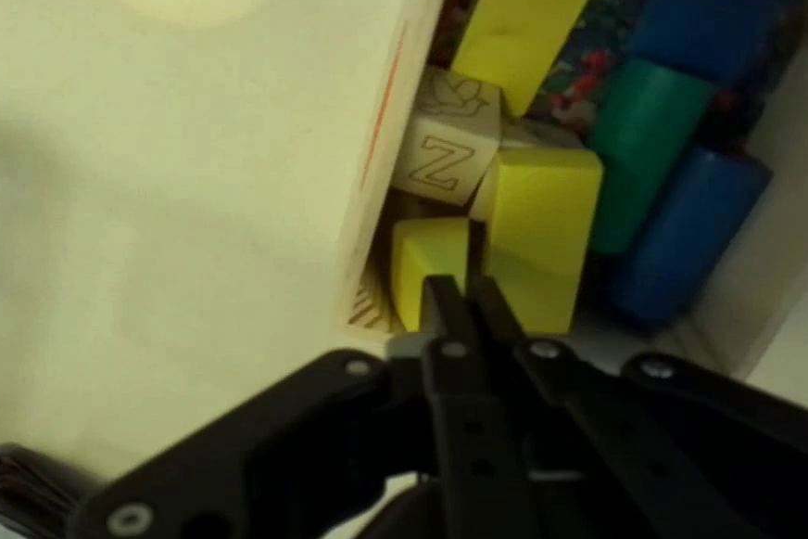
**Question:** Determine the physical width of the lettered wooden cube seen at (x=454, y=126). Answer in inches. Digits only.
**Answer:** 1.0

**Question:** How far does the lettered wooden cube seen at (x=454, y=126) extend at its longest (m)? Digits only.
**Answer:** 0.040

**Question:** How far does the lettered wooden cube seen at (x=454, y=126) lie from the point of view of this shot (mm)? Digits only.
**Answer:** 194

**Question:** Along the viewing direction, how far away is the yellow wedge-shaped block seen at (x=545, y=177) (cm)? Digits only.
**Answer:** 19.0

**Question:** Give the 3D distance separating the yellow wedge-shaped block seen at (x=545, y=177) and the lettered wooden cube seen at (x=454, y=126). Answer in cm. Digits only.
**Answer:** 2.9

